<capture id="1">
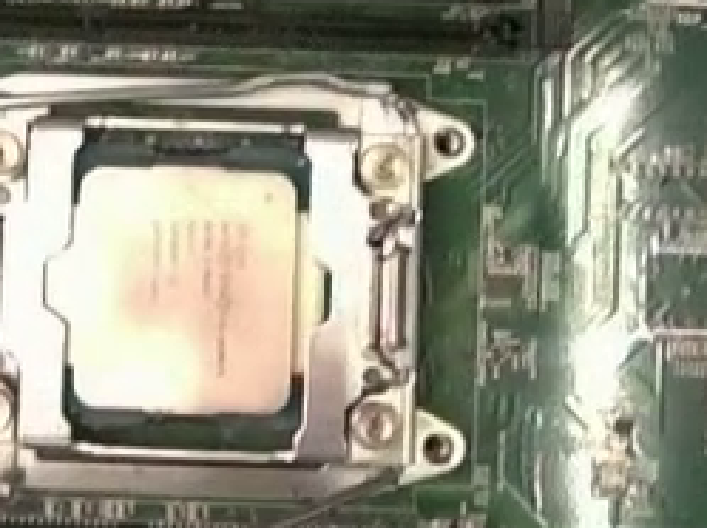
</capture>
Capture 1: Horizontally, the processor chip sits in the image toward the left.
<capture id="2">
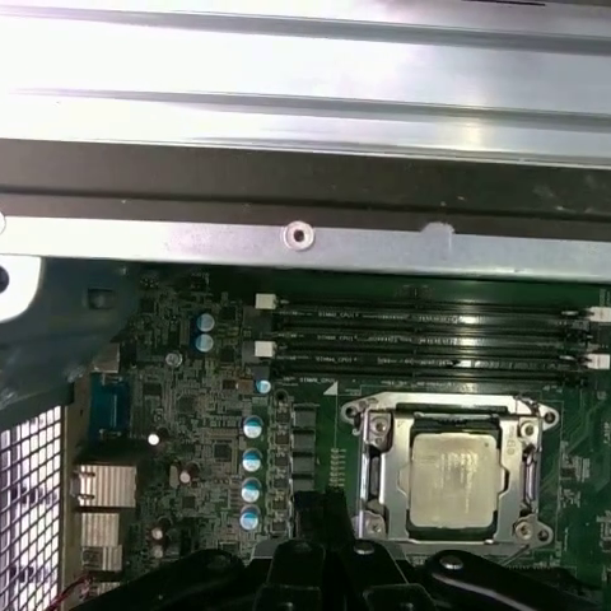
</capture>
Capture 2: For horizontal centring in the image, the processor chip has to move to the left.
